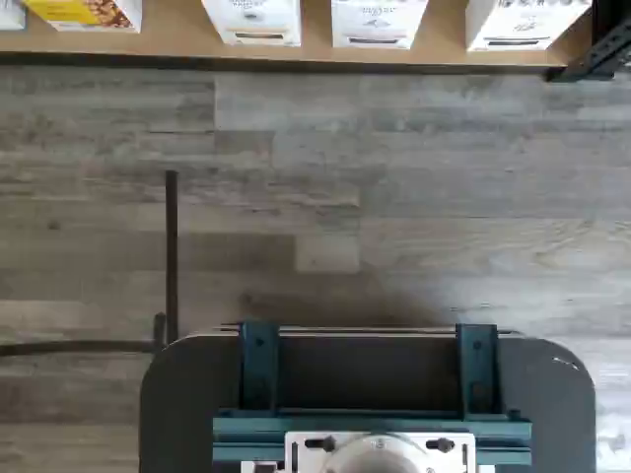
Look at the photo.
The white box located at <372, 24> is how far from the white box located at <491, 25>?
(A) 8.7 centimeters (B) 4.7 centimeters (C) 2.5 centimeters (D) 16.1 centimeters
D
